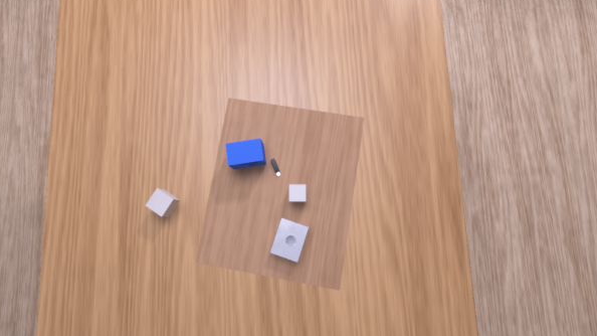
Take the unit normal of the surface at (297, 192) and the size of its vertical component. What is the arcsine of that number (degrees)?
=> approximately 90°
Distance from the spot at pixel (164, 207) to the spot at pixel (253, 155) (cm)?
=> approximately 21cm
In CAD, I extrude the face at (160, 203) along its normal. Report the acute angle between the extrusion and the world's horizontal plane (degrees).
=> approximately 90°
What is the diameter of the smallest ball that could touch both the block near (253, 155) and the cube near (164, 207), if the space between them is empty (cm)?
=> approximately 13cm
